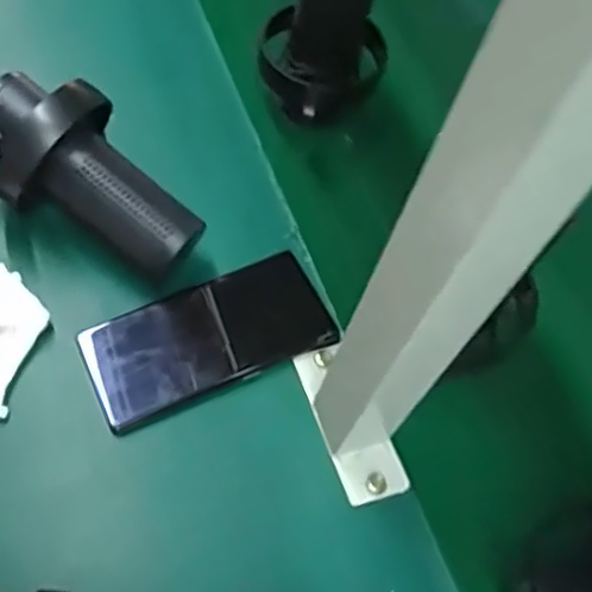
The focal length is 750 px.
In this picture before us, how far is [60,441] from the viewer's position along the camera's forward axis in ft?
1.56

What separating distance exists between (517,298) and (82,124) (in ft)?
1.01

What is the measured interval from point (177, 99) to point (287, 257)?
0.557ft

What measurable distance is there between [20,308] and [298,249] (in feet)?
0.66

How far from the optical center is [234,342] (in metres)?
0.50

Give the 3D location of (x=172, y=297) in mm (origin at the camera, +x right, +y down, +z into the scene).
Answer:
(-84, 1, 511)

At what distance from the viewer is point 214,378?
1.601 ft

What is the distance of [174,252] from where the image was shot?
0.48m

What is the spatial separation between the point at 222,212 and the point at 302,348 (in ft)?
0.42

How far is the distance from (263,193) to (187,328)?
5.09 inches

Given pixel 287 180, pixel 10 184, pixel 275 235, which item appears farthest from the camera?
pixel 287 180

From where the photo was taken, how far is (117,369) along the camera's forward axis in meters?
0.48

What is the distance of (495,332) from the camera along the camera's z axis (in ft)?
1.55

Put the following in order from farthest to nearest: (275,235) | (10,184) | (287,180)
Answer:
(287,180) > (275,235) > (10,184)

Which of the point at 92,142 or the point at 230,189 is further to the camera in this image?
the point at 230,189

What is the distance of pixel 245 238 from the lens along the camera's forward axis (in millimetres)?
550

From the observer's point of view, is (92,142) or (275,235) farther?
(275,235)

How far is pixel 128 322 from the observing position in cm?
49.6

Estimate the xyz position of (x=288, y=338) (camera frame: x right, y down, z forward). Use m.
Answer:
(-0.006, 0.027, 0.506)

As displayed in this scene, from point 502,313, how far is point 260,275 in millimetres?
160

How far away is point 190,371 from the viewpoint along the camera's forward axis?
1.599ft

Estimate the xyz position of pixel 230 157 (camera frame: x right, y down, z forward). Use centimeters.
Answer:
(-5.2, -11.0, 58.3)
